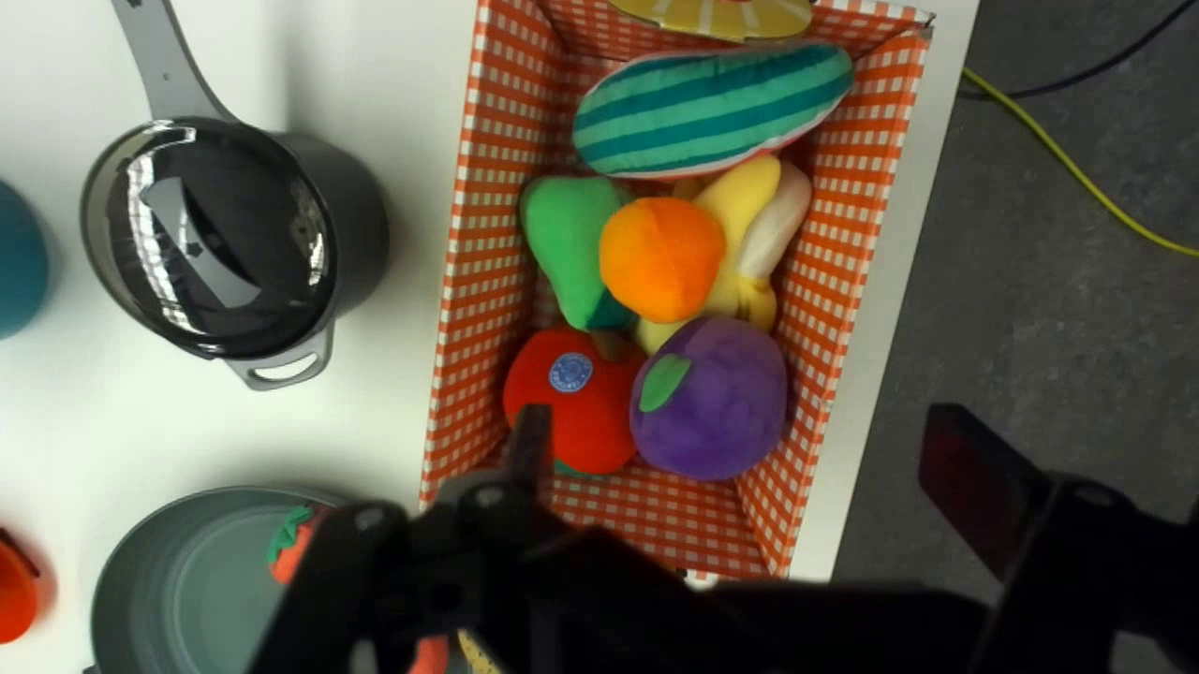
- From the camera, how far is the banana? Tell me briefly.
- The banana sits 31.2 centimeters from the camera.
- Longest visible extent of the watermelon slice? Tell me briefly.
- The estimated length of the watermelon slice is 12.0 centimeters.
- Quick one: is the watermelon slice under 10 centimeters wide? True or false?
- true
